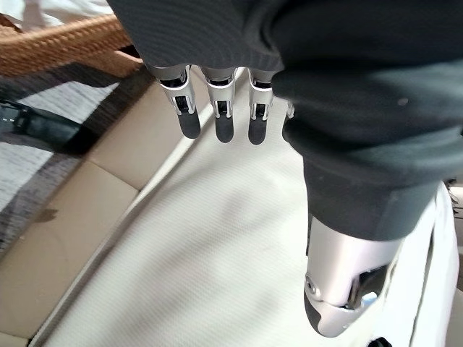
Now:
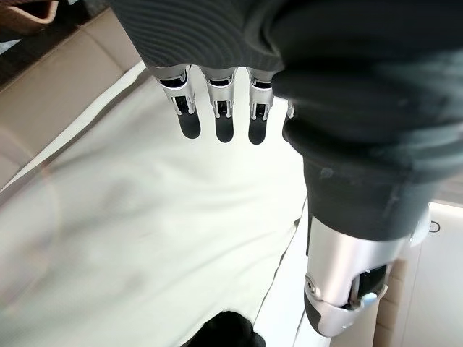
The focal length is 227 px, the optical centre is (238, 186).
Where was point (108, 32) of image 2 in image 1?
hidden
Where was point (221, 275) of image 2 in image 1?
hidden
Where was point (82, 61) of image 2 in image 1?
hidden
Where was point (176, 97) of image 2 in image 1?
on the gripper
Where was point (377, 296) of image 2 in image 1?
on the gripper
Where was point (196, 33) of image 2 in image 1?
on the gripper
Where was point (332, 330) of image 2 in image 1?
on the gripper
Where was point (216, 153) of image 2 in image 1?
hidden
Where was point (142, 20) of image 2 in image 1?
on the gripper
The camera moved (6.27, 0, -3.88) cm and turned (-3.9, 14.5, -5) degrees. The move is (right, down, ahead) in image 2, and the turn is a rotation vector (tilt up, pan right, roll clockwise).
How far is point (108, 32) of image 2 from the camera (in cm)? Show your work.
Same point in image 1: hidden, so can't triangulate
Depth by eye ≈ 38.3 cm
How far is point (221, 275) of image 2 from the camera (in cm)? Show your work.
Same point in image 1: hidden, so can't triangulate
Depth by eye ≈ 38.7 cm
